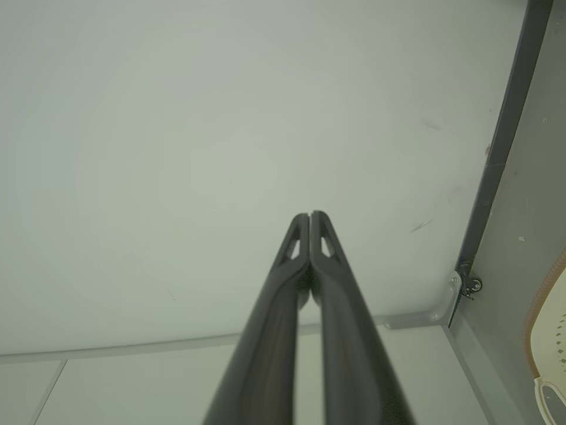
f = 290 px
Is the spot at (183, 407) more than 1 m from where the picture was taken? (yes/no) no
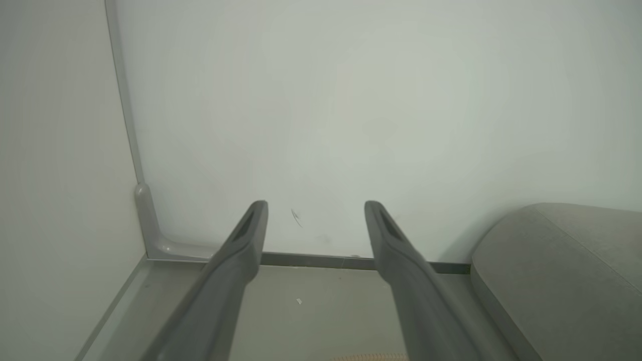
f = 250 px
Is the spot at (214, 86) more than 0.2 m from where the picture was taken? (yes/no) yes
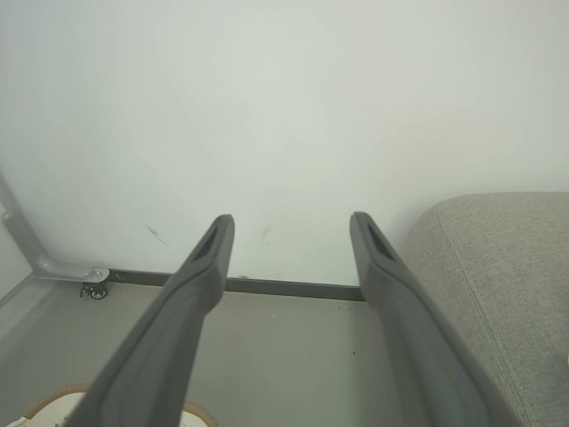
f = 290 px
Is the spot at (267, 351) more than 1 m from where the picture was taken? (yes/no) no
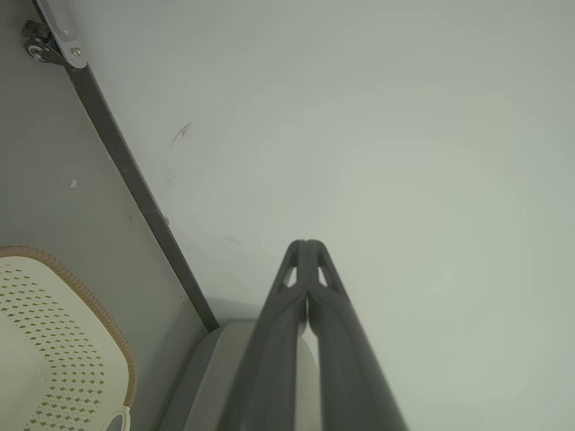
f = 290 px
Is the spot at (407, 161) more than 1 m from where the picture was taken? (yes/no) no
